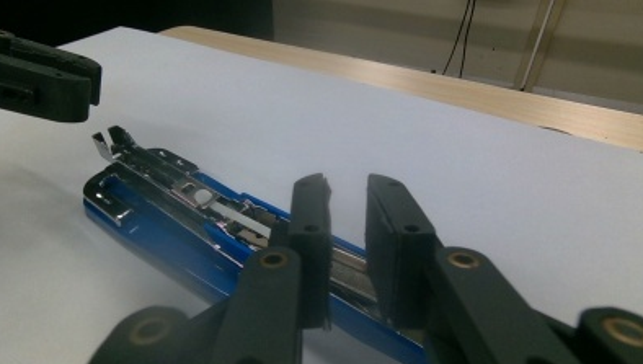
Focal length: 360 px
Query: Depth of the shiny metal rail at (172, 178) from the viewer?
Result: Approximately 172 millimeters.
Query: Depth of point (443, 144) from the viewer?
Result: Approximately 239 millimeters.
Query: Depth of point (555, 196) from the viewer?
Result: Approximately 196 millimeters.
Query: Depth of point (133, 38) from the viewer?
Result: Approximately 448 millimeters.
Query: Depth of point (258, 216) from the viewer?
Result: Approximately 149 millimeters.
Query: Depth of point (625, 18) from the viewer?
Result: Approximately 1021 millimeters.
